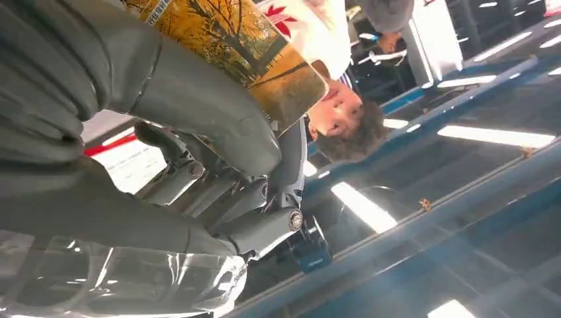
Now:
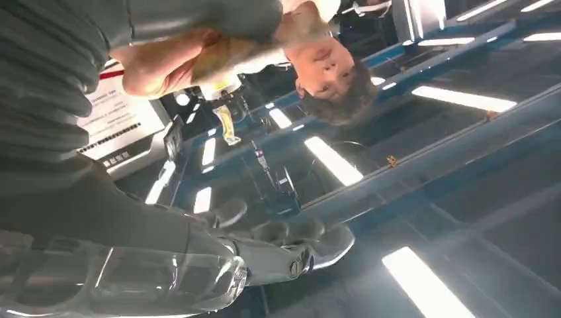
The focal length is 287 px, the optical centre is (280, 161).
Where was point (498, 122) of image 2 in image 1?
[538, 158]
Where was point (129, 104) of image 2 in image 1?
[160, 161]
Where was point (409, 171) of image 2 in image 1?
[446, 214]
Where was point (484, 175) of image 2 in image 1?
[532, 216]
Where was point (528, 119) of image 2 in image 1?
out of view
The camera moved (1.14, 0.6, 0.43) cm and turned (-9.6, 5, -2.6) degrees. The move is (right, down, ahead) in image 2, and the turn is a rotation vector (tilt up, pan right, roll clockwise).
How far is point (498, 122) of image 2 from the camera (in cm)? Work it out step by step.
In image 1: (538, 158)
Lens distortion: small
With the camera's turn undone = (538, 158) rotated by (9.6, -5, 2.6) degrees = (500, 122)
Disparity in x = 500 − 498 = 2 px, too small to triangulate
Depth by eye ≈ 252.6 cm
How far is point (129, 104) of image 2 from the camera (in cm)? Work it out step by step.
In image 1: (160, 161)
Lens distortion: small
With the camera's turn undone = (160, 161) rotated by (9.6, -5, 2.6) degrees = (128, 105)
Disparity in x = 128 − 129 = -1 px, too small to triangulate
Depth by eye ≈ 662.1 cm
